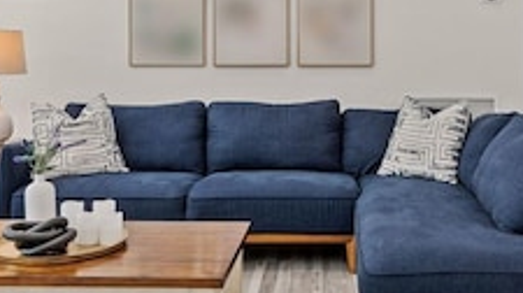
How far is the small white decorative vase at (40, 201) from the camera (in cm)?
259.2
